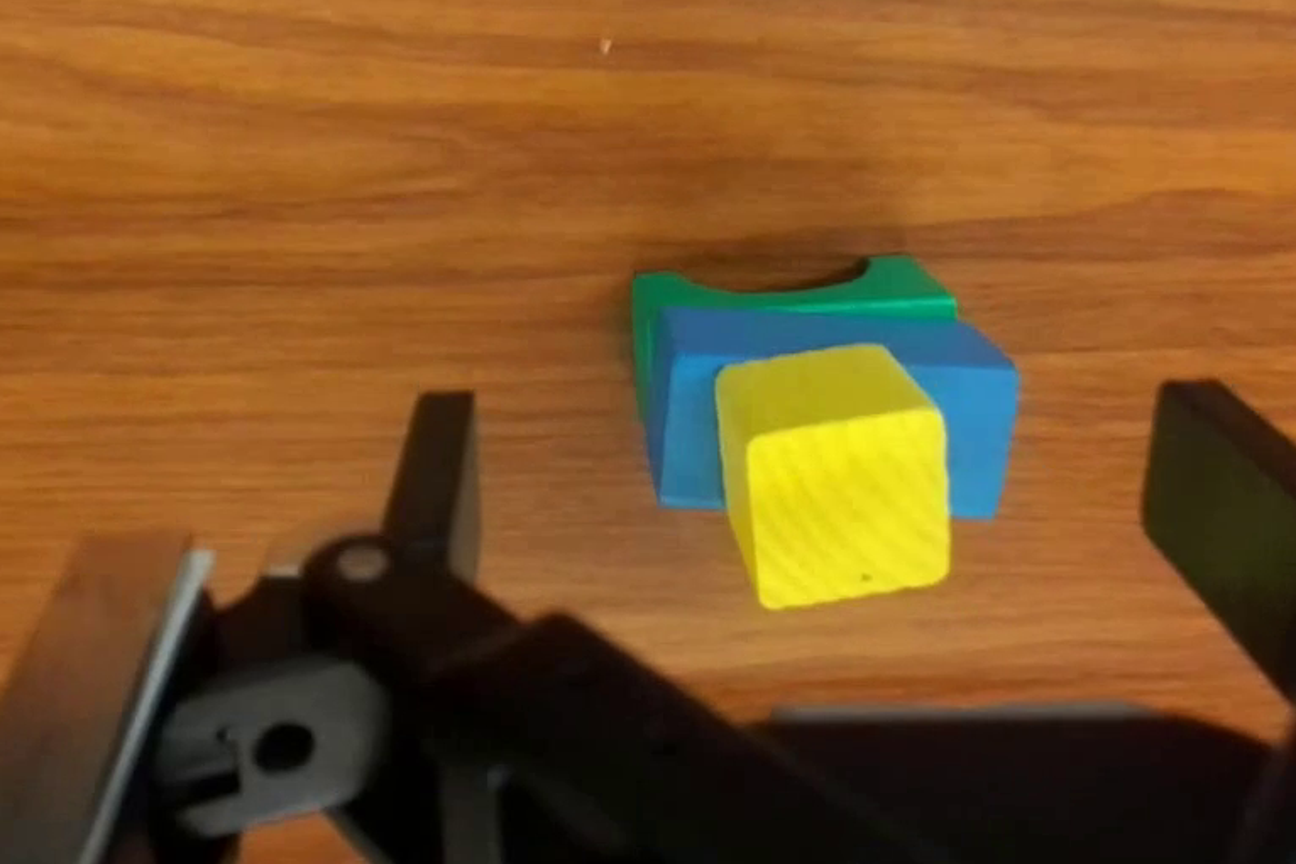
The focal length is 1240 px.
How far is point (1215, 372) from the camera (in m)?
0.288
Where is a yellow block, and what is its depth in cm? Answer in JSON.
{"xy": [845, 503], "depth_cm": 19.3}
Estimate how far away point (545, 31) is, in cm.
25.5
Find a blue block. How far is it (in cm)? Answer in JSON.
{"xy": [975, 404], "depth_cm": 22.0}
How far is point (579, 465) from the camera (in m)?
0.286
